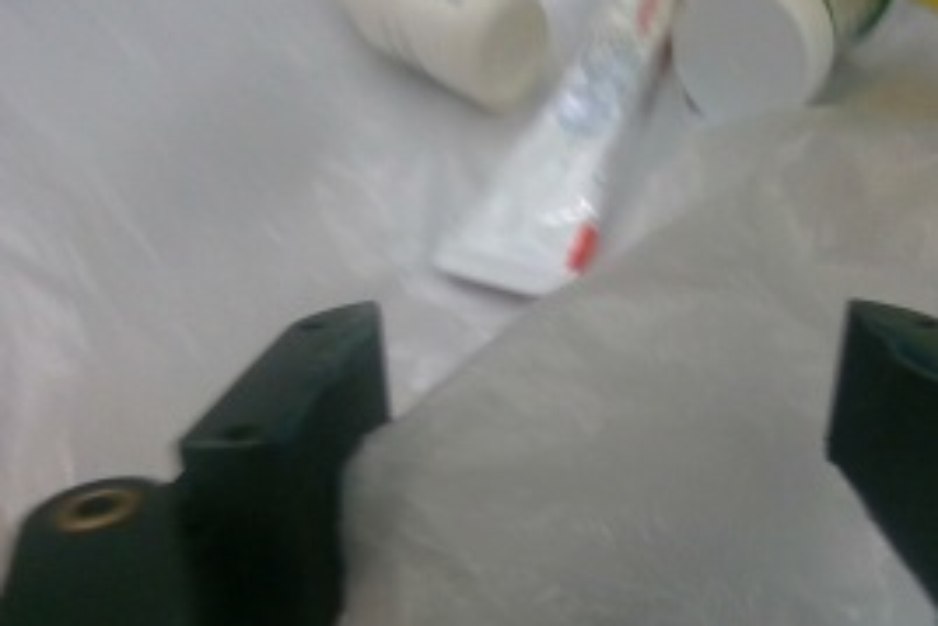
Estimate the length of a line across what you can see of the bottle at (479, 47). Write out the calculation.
True size ~ 4.7 cm
Edge pixels: (376, 47), (547, 47)
Apparent size = 547 - 376 = 171 px
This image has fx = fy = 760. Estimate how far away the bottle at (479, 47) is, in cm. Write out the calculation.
Distance from the camera = focal length * true size / apparent size = 760 * 4.7 / 171 = 20.9 cm
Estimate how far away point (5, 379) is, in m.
0.158
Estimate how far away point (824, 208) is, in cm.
18.2
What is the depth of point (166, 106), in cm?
20.5
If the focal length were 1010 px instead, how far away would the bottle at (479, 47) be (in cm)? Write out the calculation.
Distance from the camera = focal length * true size / apparent size = 1010 * 4.7 / 171 = 27.8 cm
